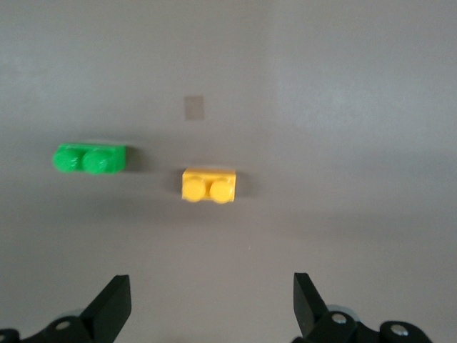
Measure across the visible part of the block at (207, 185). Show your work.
Physical size ~ 6.1 cm
Edges: (182, 184), (235, 187)
Size in the image = sqrt((235 - 182)**2 + (187 - 184)**2) = 53 px
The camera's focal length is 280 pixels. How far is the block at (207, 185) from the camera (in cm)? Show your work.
Depth = focal length * physical size / size in the image = 280 * 6.1 / 53 = 32.2 cm
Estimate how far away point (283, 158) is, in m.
0.360
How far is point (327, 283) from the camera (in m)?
0.398
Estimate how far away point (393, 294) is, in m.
0.405
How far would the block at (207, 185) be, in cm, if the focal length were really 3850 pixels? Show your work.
Depth = focal length * physical size / size in the image = 3850 * 6.1 / 53 = 443.1 cm
